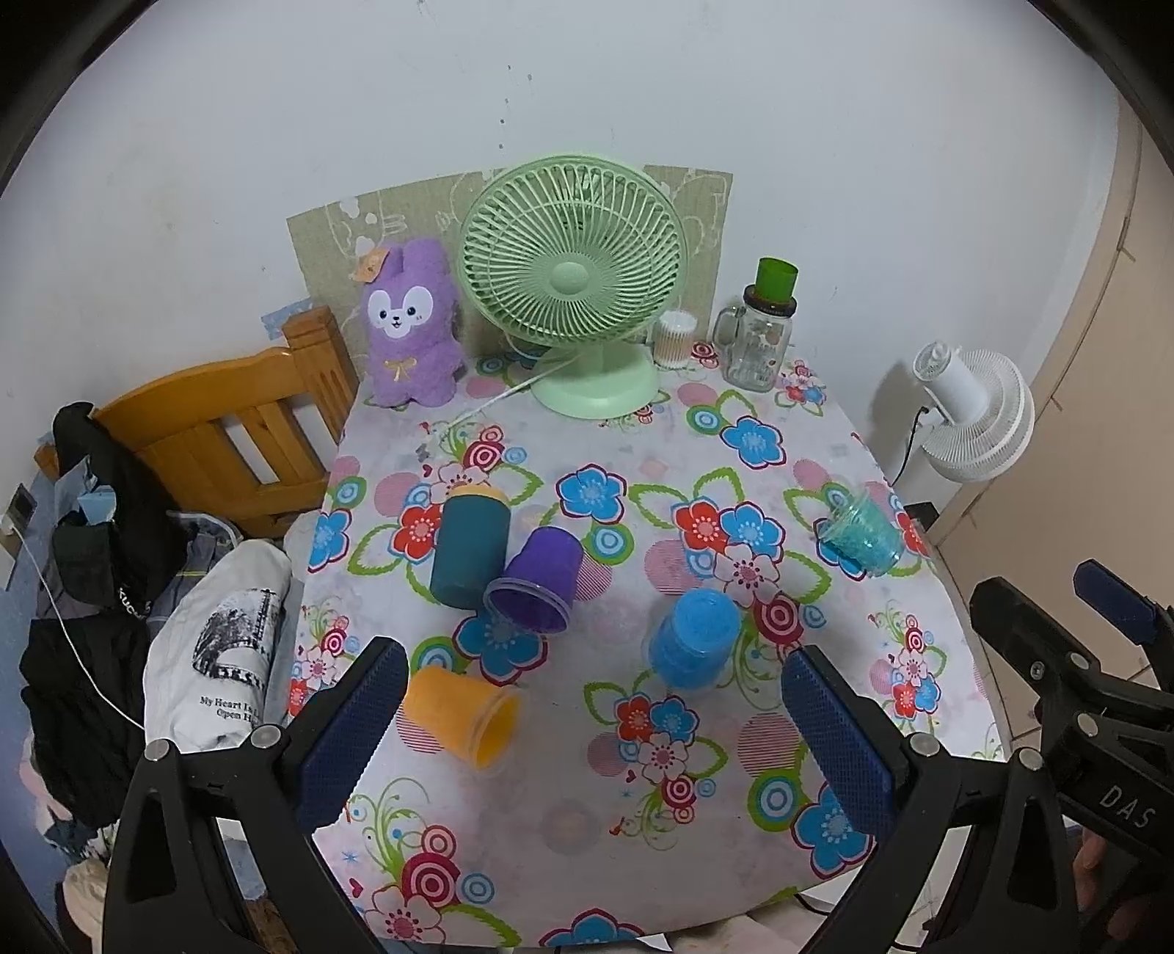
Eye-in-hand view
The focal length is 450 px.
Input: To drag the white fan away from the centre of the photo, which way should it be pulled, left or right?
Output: Right.
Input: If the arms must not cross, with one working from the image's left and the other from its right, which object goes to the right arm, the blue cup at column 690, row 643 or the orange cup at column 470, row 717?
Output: The blue cup.
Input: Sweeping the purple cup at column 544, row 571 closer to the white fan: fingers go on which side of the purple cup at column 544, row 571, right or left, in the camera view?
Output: Left.
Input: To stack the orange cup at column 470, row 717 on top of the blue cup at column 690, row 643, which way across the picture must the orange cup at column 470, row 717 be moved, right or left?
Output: Right.
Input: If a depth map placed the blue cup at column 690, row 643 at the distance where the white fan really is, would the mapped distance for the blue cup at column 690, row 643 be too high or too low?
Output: Too high.
